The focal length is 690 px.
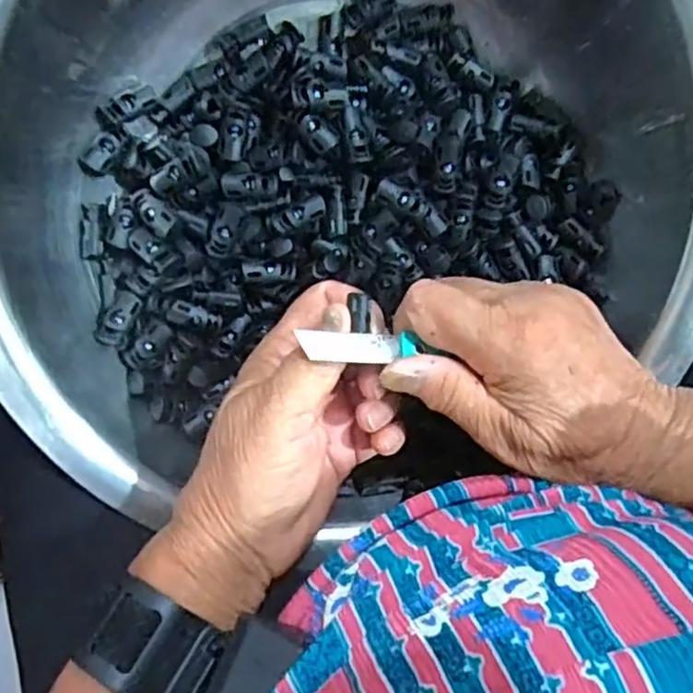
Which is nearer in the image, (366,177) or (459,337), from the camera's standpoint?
(459,337)

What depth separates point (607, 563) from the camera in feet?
0.703

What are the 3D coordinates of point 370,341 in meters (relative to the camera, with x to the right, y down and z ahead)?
(0.010, -0.002, 0.293)

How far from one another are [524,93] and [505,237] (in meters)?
0.081

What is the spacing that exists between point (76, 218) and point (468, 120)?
19.9 cm

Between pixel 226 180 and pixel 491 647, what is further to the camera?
pixel 226 180

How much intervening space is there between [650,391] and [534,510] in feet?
0.241

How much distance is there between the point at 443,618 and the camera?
0.211 metres

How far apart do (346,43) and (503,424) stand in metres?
0.209

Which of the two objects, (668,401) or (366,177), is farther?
(366,177)

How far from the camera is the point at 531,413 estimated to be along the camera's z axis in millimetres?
274

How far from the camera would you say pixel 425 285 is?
0.289 meters

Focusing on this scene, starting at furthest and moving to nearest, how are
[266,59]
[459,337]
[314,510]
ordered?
[266,59] → [314,510] → [459,337]

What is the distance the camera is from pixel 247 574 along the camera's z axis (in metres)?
0.282

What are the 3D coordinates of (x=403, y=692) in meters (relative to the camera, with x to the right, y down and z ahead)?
(0.016, 0.097, 0.195)

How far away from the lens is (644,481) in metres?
0.280

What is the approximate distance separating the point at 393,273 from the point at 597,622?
20.2cm

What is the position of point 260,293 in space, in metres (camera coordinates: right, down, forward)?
(-0.045, -0.028, 0.362)

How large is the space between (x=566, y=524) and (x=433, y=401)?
71mm

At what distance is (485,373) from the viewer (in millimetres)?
280

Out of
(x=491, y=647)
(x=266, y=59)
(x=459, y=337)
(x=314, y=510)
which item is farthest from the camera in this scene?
(x=266, y=59)

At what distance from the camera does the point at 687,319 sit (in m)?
0.325

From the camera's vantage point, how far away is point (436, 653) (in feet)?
0.658
